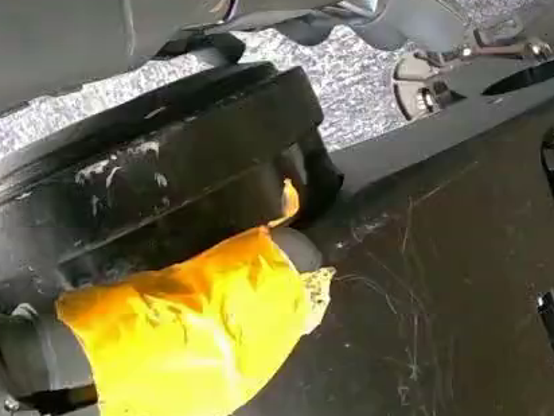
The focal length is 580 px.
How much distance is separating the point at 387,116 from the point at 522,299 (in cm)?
51.4

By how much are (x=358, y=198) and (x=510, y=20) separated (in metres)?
0.483

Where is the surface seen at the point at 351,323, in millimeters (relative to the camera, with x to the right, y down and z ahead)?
(17, 26, 132)

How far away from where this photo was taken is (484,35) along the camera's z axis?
1.817 ft

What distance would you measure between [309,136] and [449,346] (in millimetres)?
64

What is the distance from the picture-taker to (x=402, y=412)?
0.137 metres

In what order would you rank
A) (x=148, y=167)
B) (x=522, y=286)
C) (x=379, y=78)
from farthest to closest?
(x=379, y=78)
(x=522, y=286)
(x=148, y=167)

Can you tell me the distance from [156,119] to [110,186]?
0.018m

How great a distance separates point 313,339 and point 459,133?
0.074 meters

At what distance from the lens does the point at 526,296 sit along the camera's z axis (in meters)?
0.158

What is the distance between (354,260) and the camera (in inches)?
5.19

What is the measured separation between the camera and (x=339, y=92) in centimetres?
66.6

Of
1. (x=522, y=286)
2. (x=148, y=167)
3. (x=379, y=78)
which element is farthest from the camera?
(x=379, y=78)

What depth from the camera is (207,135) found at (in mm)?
121

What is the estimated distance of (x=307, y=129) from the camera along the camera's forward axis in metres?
0.141

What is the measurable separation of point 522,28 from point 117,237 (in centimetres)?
52.3

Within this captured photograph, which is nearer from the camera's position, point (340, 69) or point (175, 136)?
point (175, 136)

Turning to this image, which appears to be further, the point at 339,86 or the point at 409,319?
the point at 339,86

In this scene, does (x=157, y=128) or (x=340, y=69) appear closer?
(x=157, y=128)

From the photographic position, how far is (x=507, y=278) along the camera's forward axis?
0.507 ft

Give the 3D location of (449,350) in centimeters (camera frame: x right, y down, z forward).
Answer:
(4.4, 3.6, 14.4)

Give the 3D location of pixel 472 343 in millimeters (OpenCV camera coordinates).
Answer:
(51, 35, 148)

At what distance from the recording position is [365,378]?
0.133 meters
